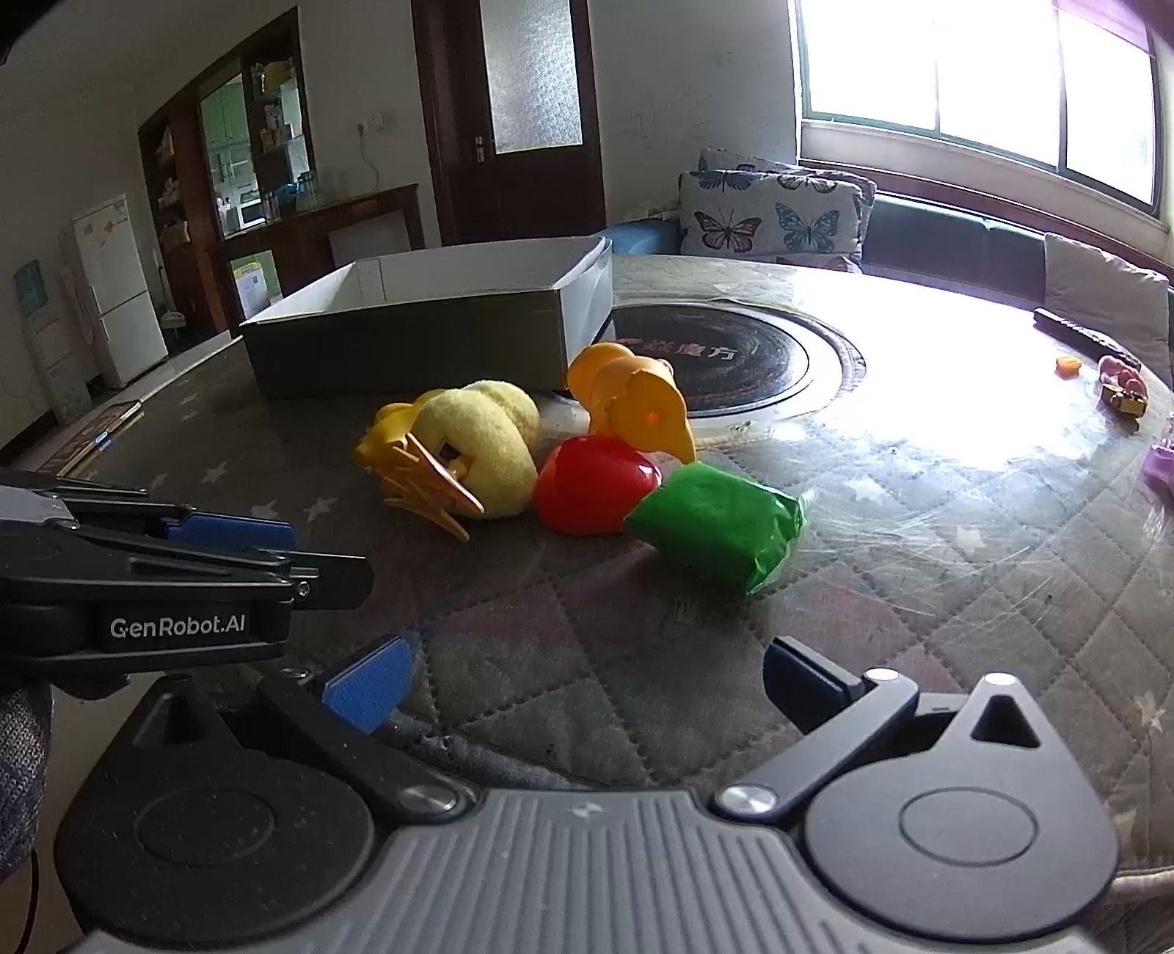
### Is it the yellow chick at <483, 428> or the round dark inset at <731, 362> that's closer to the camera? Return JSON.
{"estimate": "yellow chick"}

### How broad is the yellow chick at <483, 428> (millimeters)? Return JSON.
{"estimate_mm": 58}

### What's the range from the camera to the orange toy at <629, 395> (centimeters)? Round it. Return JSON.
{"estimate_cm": 24}

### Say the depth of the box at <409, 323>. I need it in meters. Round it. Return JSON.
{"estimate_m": 0.34}

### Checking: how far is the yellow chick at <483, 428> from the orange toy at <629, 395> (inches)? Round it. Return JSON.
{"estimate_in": 3}

